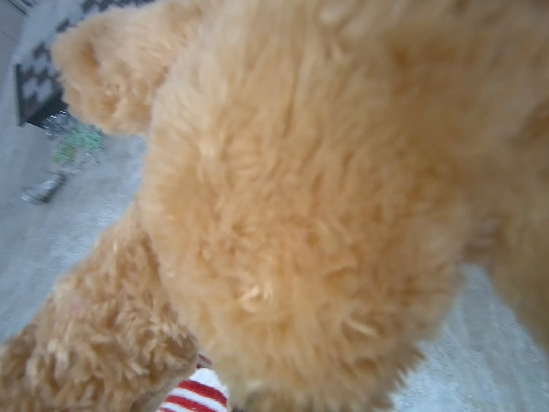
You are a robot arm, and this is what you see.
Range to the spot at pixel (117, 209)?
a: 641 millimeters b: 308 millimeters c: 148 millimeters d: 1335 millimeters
b
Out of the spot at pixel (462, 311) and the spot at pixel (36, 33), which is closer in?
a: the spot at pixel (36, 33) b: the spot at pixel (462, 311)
b
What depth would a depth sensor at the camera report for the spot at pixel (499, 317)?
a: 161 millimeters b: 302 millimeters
a
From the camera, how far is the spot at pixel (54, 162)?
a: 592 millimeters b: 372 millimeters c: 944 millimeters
b
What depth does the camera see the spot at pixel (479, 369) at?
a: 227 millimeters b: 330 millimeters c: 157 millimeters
c
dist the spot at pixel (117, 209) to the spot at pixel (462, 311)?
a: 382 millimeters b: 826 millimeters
a
